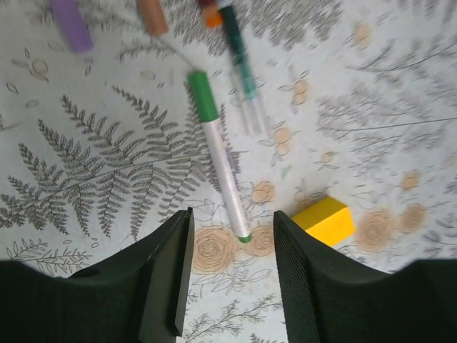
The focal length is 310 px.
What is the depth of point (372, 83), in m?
0.234
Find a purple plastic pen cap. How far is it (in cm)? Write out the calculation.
Location: (71, 25)
Edges: (59, 29), (84, 19)
Apparent size = √((84 − 59)² + (29 − 19)²) = 27 px
Actual size ≈ 1.4 cm
Distance = focal length × actual size / apparent size = 310 × 1.4 / 27 = 16.1 cm
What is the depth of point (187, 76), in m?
0.195
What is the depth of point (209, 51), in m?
0.195
